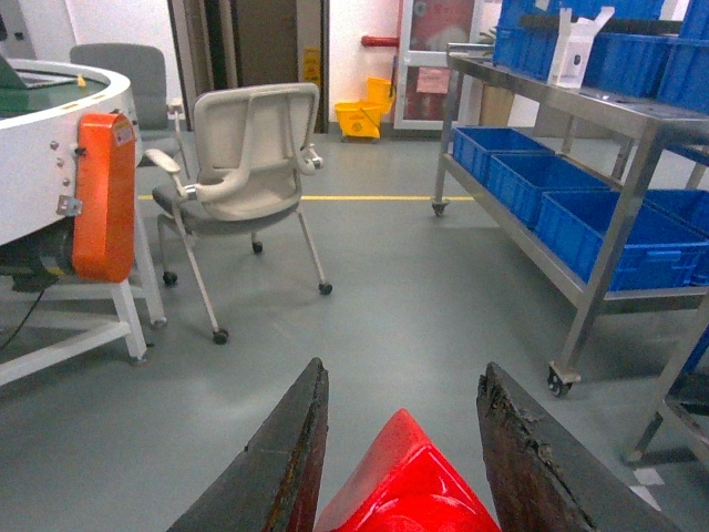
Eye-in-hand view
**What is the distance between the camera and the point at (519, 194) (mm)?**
1753

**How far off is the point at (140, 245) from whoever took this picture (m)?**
1.527

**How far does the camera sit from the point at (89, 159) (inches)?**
44.2

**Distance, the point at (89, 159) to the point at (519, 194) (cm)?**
145.6

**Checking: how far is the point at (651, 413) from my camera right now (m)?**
1.156

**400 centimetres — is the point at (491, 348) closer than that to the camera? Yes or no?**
yes

